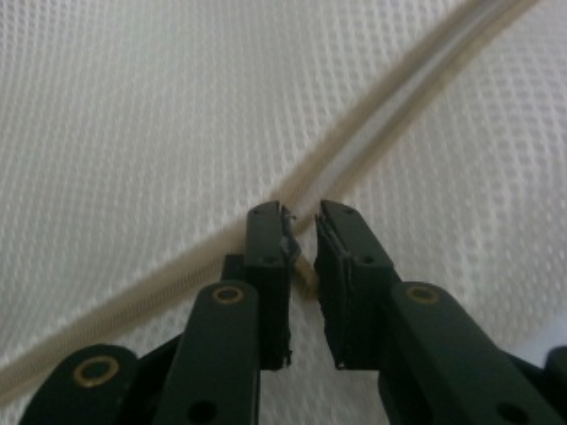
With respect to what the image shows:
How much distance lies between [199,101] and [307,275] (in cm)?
7.5

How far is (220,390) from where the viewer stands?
0.049 meters

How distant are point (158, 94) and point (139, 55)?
19 mm

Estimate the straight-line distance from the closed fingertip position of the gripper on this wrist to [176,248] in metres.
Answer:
0.036

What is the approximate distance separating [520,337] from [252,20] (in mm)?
129

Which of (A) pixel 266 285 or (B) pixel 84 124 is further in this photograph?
(B) pixel 84 124

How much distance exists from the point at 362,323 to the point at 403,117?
2.89 inches

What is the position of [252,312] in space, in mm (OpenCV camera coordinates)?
(-5, 17, 65)

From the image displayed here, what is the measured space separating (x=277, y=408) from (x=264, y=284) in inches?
1.42

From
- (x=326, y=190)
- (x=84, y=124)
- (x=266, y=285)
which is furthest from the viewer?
(x=84, y=124)

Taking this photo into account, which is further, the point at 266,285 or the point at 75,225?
the point at 75,225

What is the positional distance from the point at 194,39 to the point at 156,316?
10.1 cm

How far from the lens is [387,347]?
0.072 metres

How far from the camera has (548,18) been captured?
12.9 cm

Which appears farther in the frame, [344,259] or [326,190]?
[326,190]

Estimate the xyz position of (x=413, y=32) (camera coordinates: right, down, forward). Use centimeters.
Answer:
(4.1, -5.7, 12.3)

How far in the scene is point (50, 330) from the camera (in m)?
0.101

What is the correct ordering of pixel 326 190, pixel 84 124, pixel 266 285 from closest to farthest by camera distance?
pixel 266 285 < pixel 326 190 < pixel 84 124

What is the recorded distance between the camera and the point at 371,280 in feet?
0.247

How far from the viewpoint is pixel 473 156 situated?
116 mm

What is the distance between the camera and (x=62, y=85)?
0.137m

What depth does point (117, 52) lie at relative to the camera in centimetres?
14.1

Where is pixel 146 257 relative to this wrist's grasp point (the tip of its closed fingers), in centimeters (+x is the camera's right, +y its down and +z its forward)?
(-4.6, 0.5, 0.4)

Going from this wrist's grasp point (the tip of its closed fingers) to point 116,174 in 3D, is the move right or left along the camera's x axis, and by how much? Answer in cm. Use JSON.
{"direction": "left", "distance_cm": 6.0}

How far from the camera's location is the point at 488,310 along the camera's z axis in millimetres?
101

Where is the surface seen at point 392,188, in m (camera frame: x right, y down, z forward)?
(0.033, -0.007, 0.118)

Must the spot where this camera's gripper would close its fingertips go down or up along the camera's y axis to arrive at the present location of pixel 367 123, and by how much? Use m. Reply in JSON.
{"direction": "up", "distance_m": 0.037}
